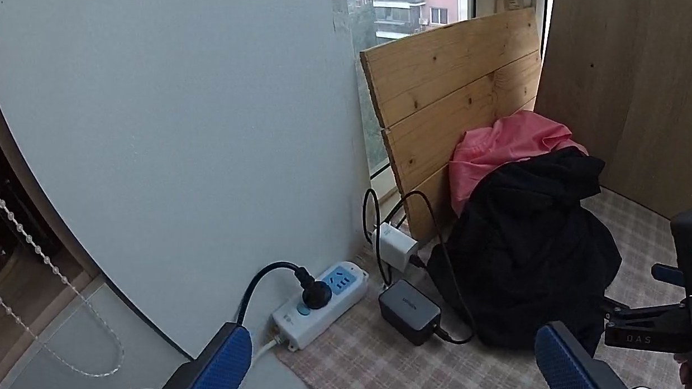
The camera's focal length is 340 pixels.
Vertical direction in the photo, the white charger to the black adapter: down.
To reach the crumpled black garment @ column 528, row 258, the black adapter would have to move horizontally in the image, toward the right.
Along the image's vertical axis, the pink garment @ column 505, row 152 is displaced from the crumpled black garment @ column 528, row 258 in this direction: up.
Carrying the white power strip to the pink garment @ column 505, row 152 means a horizontal move to the right in the frame.
from the camera's view, the pink garment @ column 505, row 152 is, relative to the white charger, on the right.
Vertical direction in the photo, the white power strip to the white charger: up.
